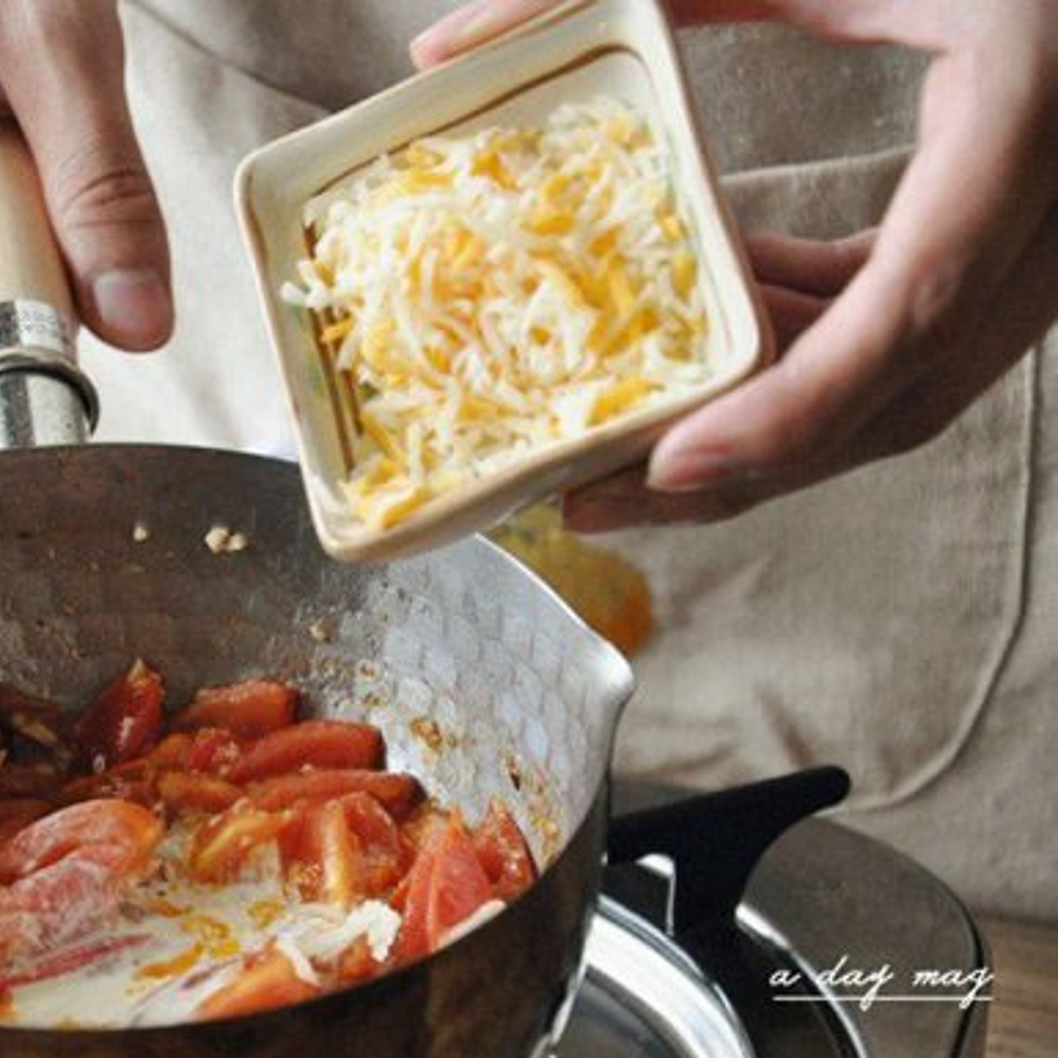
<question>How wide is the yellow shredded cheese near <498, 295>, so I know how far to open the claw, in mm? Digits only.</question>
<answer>68</answer>
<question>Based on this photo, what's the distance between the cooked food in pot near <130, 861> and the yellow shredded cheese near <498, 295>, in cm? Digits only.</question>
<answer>13.1</answer>
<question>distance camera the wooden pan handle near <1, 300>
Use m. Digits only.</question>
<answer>0.634</answer>
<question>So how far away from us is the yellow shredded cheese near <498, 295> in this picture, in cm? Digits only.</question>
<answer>55.8</answer>
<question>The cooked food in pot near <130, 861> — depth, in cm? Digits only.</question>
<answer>60.3</answer>
